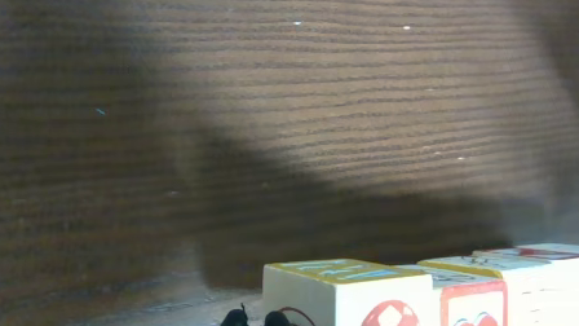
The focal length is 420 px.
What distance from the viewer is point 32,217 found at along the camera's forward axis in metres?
0.11

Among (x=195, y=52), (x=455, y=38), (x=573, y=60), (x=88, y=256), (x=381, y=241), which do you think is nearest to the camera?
(x=88, y=256)

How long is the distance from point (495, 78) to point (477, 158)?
0.131 ft

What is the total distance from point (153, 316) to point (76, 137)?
56 millimetres

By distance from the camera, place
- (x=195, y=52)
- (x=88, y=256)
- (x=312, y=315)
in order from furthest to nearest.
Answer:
1. (x=195, y=52)
2. (x=88, y=256)
3. (x=312, y=315)

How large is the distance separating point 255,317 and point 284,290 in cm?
4.4

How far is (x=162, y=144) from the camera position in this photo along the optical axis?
4.91 inches

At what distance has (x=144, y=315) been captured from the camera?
117 mm

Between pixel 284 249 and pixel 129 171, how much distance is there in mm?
57

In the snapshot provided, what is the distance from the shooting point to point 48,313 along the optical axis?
0.345 feet

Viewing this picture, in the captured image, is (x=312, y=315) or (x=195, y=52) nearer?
(x=312, y=315)

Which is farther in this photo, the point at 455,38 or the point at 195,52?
the point at 455,38

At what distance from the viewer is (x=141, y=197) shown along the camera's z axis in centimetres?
12.0

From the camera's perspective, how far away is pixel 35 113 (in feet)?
0.36

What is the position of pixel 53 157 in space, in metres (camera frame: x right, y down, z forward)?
(-0.064, -0.002, 0.110)

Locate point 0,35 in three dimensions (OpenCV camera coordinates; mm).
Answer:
(-77, -34, 107)

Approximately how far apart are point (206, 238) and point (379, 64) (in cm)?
9.5

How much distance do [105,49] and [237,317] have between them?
85mm

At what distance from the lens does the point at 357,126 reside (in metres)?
0.16

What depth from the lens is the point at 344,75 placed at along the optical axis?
0.524 feet

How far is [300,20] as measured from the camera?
153mm

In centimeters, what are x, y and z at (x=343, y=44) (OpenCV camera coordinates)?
(2.0, -4.4, 16.1)
